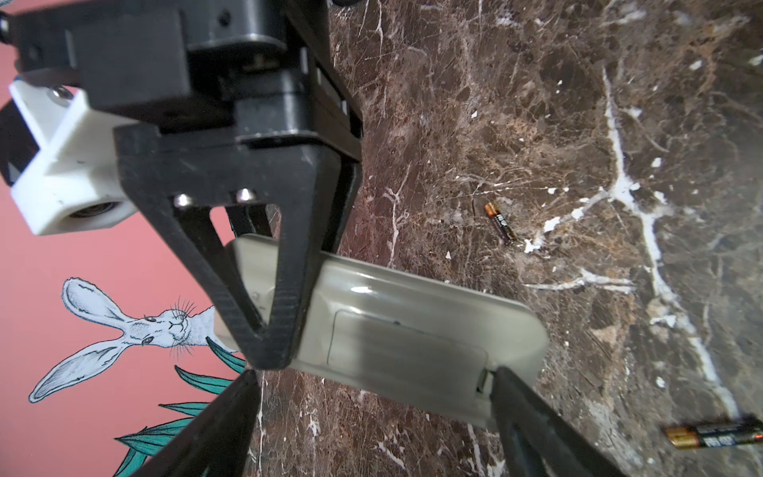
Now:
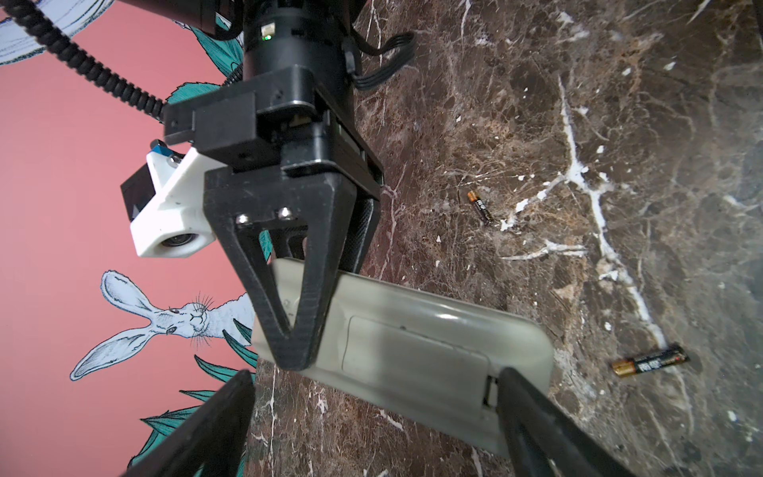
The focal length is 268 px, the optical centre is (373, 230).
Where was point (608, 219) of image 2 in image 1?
[664, 251]
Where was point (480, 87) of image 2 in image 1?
[502, 77]
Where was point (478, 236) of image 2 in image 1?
[497, 257]
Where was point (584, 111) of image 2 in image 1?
[636, 113]
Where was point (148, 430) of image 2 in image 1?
[125, 449]
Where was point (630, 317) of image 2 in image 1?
[691, 375]
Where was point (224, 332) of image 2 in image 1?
[208, 339]
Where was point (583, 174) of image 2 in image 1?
[633, 192]
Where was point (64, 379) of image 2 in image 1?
[25, 401]
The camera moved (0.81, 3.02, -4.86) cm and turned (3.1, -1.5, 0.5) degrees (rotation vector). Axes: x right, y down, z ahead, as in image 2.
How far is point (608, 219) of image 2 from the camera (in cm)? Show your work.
Match in image 1: (664, 251)
Lens distortion: small
Without the rotation = (664, 251) rotated by (-3.1, 1.5, -0.5) degrees = (682, 264)
Parallax in x = 682 - 608 = 74 px
Pixels from centre = 682 - 373 = 309 px
Depth = (focal length * move right - pixels from centre * move ahead) / parallax = (268 * 0.81 - 309 * (-4.86)) / 74 = (217.08 - (-1501.74)) / 74 = 1718.82 / 74 = 23.2 cm
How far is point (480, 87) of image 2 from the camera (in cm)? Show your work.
Match in image 1: (502, 77)
Lens distortion: small, but non-square pixels can throw off triangulation
Depth ≈ 33.6 cm
